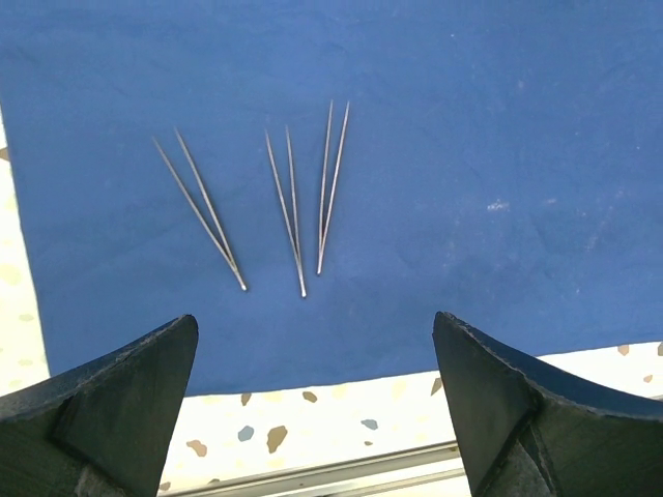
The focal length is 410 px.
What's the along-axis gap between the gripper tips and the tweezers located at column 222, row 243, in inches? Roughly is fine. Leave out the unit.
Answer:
5
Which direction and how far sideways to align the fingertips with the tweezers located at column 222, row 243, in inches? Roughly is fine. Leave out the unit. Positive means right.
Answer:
-3
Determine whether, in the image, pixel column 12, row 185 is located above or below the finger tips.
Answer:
above
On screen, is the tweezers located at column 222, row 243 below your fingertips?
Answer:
no
